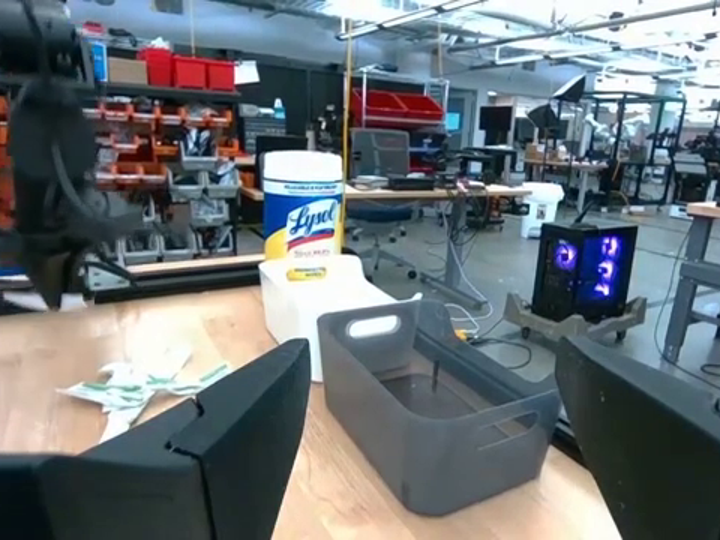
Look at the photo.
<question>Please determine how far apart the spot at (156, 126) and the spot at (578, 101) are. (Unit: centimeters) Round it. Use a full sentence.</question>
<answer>The straight-line distance between the spot at (156, 126) and the spot at (578, 101) is 391 centimeters.</answer>
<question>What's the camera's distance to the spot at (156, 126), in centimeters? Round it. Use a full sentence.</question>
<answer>The spot at (156, 126) appears at a camera distance of 219 centimeters.</answer>
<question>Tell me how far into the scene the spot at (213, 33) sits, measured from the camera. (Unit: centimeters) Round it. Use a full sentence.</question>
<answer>The spot at (213, 33) appears at a camera distance of 510 centimeters.</answer>
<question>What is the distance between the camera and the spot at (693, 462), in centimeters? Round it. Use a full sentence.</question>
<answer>From the lens, the spot at (693, 462) is about 6 centimeters away.</answer>
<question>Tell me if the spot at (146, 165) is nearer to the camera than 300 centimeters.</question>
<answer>yes</answer>
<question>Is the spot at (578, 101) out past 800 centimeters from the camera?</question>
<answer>no</answer>
